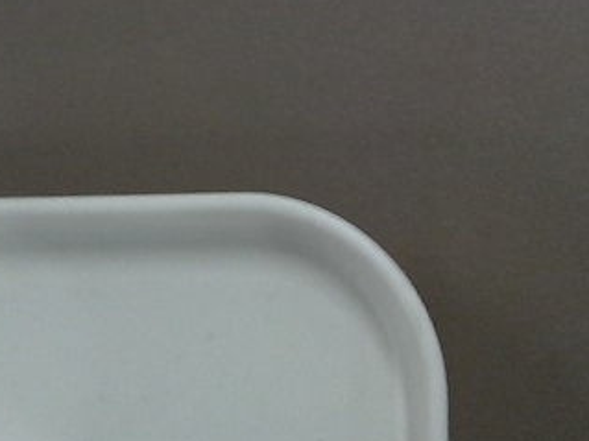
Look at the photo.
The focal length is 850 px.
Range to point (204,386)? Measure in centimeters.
17.3 centimeters.
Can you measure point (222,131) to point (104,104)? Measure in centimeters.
2.6 centimeters.
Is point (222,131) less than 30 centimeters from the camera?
Yes.
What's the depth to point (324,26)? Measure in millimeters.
171 millimeters.
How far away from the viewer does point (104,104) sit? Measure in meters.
0.180 meters.
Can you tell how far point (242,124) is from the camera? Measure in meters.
0.175 meters.
